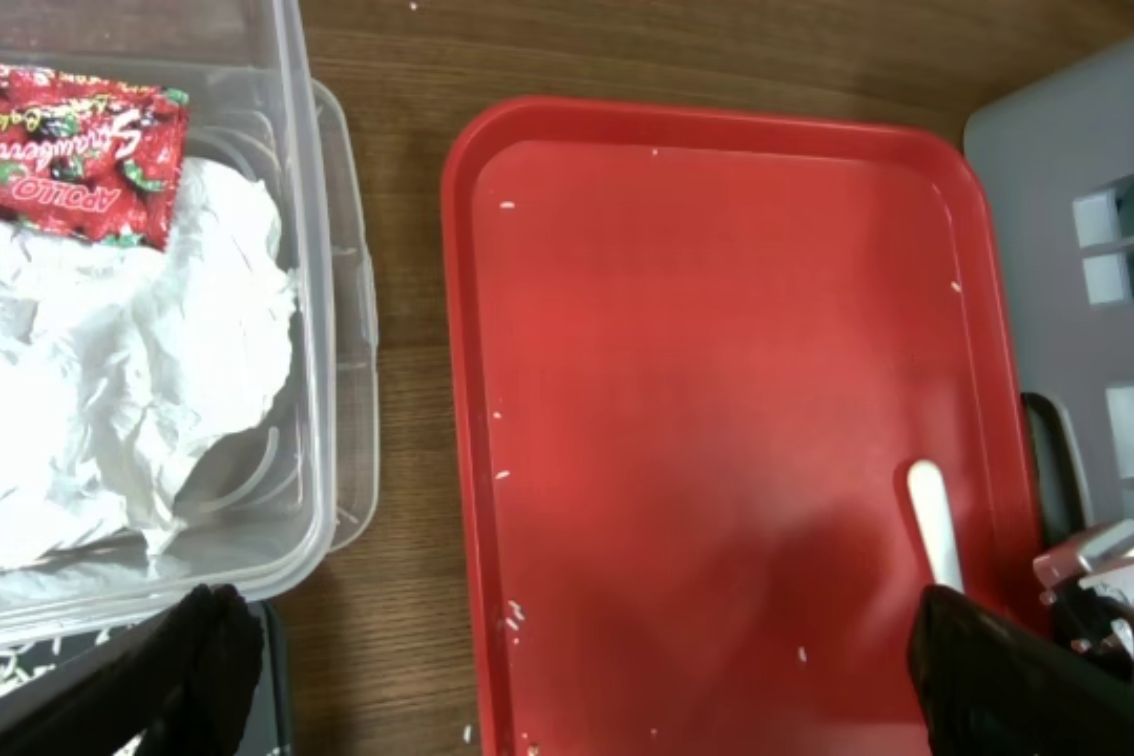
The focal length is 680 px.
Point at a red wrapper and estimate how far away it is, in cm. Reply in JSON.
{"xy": [49, 154], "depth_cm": 22.3}
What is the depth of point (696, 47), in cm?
34.6
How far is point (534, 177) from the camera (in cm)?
30.4
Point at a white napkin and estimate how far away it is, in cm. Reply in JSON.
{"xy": [143, 379], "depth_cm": 21.4}
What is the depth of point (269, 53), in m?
0.28
